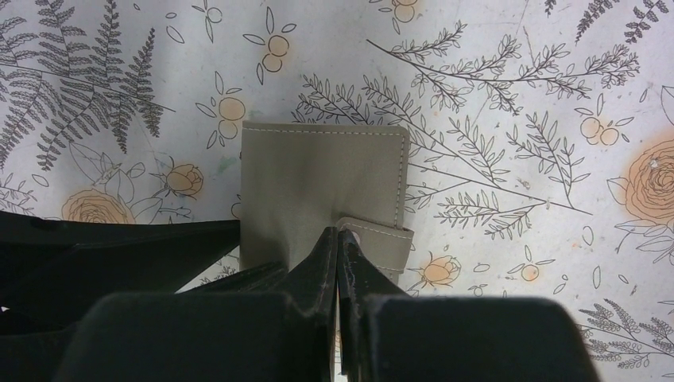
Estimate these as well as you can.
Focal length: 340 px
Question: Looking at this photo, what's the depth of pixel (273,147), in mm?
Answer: 153 millimeters from the camera.

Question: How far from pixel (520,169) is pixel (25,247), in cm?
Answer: roughly 19.5 centimeters

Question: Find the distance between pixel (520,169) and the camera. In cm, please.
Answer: Somewhere near 16.5 centimeters.

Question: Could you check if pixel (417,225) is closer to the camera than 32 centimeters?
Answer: Yes.

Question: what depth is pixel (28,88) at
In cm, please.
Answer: About 16.5 centimeters from the camera.

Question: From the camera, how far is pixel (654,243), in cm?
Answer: Somewhere near 17.1 centimeters.

